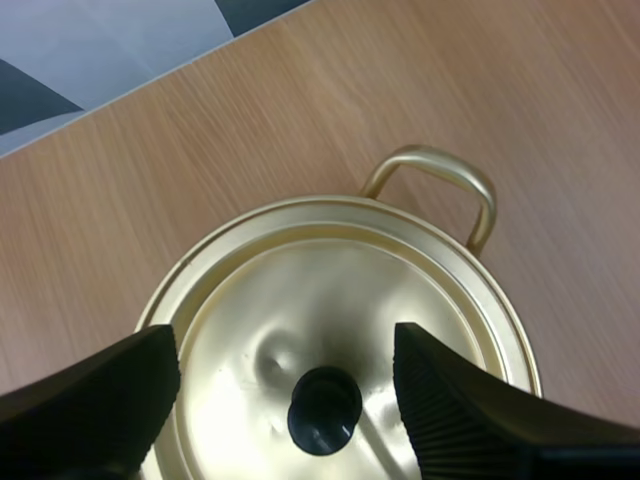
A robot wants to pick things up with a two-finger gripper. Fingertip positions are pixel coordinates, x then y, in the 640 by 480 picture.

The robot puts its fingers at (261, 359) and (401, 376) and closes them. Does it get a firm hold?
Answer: No

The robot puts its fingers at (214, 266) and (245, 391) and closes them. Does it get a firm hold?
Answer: No

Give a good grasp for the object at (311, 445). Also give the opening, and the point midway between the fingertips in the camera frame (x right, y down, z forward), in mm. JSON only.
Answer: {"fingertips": [[270, 376], [385, 429]], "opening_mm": 50, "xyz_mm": [0, 65, 155]}

